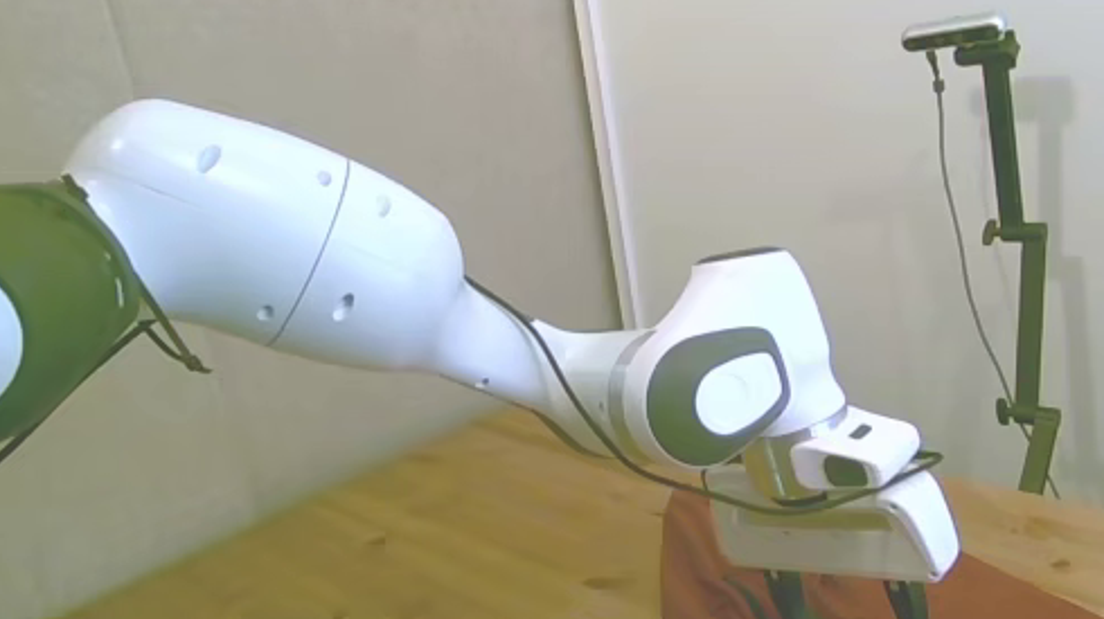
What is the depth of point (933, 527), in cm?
60.7
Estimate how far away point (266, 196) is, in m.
0.43
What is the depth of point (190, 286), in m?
0.42
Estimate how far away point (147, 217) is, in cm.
40.6
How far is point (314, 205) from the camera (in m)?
0.44
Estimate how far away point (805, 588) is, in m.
0.72
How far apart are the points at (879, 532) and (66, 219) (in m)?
0.51
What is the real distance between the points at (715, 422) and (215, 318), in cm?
29.0
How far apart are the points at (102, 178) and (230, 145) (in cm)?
5.5
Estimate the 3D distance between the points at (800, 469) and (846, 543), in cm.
7.3
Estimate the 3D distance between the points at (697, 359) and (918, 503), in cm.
18.4
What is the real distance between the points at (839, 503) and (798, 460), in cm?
4.8
